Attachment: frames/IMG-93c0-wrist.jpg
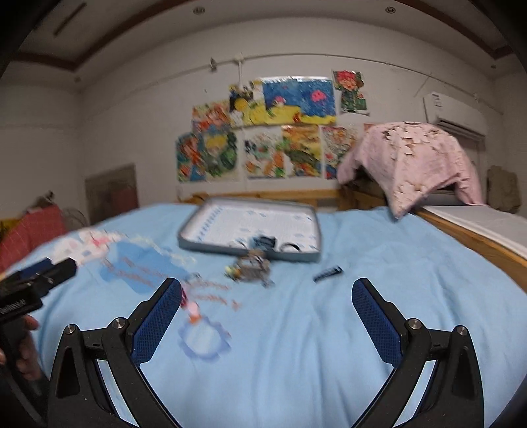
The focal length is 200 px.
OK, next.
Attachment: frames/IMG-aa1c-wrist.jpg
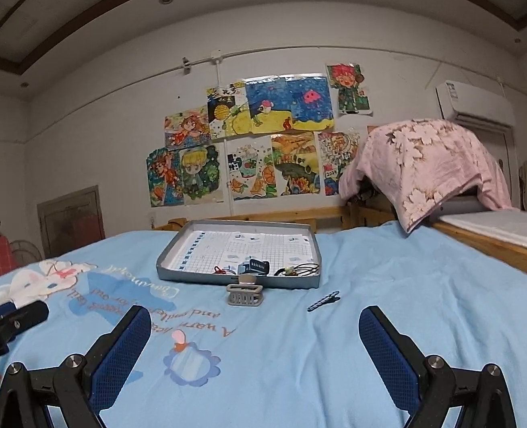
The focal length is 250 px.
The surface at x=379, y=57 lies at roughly 1.31 meters from the camera.
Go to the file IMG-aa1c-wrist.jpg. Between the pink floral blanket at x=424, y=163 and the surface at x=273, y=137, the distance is 0.96 meters.
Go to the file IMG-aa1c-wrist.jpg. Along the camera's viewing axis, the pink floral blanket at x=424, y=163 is 0.60 meters out.
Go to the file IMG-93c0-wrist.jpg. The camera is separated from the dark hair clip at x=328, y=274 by 0.35 meters.
